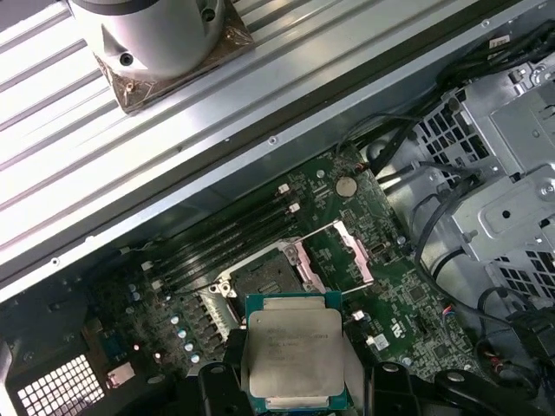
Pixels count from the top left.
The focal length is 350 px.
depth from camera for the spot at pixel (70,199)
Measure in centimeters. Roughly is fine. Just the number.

37

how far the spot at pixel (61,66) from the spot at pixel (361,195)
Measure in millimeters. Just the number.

356

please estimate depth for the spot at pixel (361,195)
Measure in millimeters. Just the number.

337

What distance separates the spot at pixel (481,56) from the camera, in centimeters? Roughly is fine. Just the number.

25

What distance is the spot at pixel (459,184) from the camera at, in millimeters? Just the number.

270

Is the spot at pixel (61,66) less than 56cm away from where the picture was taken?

yes

